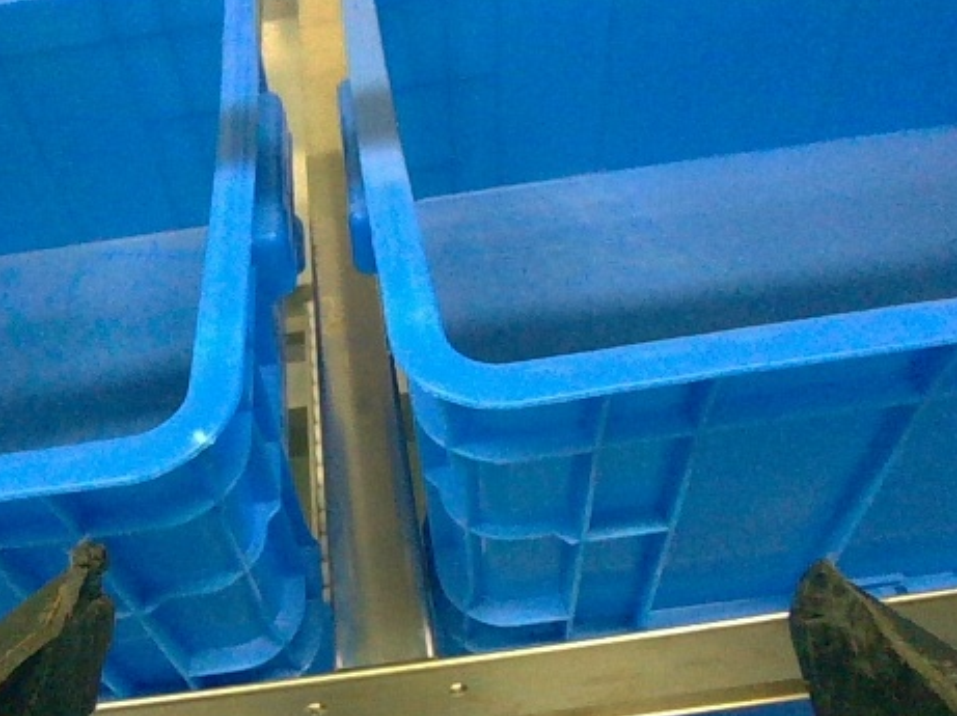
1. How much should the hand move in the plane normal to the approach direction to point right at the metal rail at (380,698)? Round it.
1 centimeter left, 20 centimeters down
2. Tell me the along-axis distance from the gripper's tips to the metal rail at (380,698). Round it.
about 15 centimeters
